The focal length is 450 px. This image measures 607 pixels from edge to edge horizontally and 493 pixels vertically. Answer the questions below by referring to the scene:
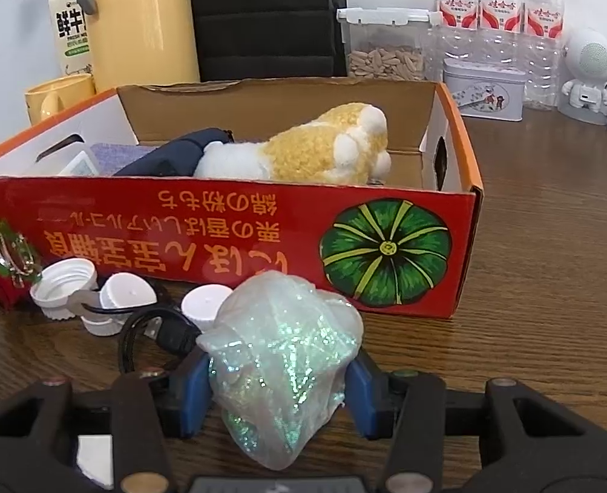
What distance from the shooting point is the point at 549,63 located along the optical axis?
529 mm

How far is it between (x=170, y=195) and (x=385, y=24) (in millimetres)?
409

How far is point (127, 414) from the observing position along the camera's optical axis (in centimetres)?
7.5

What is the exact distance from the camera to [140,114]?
0.439m

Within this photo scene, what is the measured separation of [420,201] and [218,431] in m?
0.127

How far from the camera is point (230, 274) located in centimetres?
23.1

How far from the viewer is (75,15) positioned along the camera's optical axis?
54.6 cm

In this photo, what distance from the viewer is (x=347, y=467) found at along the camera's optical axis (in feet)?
0.504

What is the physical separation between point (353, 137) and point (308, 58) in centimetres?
35.9

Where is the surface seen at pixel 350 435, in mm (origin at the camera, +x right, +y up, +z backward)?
(19, -75, -167)

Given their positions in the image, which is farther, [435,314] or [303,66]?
[303,66]

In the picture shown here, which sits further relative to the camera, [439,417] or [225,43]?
[225,43]

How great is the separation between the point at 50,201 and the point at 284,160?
13.6 cm

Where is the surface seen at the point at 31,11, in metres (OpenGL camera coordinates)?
(-0.571, 0.505, -0.734)

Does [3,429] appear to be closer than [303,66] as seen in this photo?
Yes

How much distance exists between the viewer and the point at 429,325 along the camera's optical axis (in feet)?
0.717

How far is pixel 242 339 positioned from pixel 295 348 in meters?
0.015

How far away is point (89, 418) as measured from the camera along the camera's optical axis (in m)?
0.084

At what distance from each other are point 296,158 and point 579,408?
190 mm

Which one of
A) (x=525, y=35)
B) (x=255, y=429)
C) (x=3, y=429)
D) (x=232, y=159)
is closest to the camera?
(x=3, y=429)

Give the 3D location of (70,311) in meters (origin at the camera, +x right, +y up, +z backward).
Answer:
(-0.122, -0.034, -0.212)

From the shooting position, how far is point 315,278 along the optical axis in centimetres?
22.1

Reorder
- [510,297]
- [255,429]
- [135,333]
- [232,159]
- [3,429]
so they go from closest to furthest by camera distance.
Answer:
1. [3,429]
2. [255,429]
3. [135,333]
4. [510,297]
5. [232,159]
